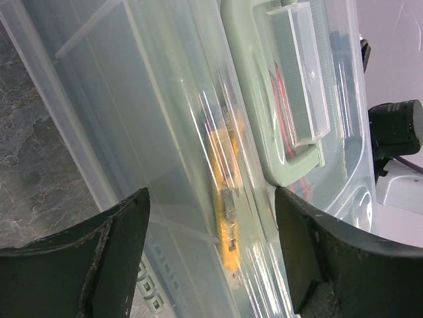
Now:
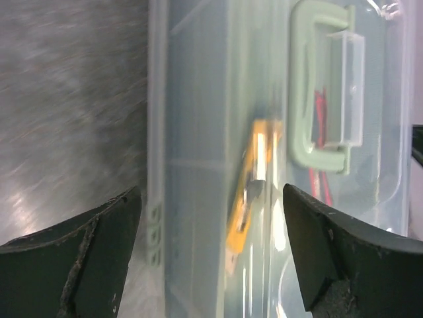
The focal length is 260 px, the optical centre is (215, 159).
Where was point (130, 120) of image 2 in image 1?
[27, 149]
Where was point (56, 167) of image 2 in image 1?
out of view
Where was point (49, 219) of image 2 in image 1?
out of view
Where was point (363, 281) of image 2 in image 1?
on the gripper
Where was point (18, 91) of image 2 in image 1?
out of view
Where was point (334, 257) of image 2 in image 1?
on the gripper
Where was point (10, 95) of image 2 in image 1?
out of view
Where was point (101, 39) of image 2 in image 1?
out of view
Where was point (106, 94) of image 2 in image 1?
out of view
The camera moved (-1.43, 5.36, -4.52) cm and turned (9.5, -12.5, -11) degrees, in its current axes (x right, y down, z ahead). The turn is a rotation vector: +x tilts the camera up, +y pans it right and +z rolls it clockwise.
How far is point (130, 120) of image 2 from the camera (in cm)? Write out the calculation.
Match in image 1: (27, 149)
Lens distortion: small
Corrected for the turn = (27, 149) rotated by (-9.5, 12.5, 11) degrees = (103, 164)
Shift in y = 164 - 120 = 44 px
Pixels from centre = 164 - 159 = 5 px
Depth = (focal length * move down - pixels from centre * move ahead) / shift = (260 * 5.36 - 5 * (-4.52)) / 44 = (1393.6 - (-22.6)) / 44 = 1416.2 / 44 = 32.2 cm
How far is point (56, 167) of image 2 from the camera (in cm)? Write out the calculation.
Match in image 1: out of view, so can't triangulate
Depth by eye ≈ 28.4 cm
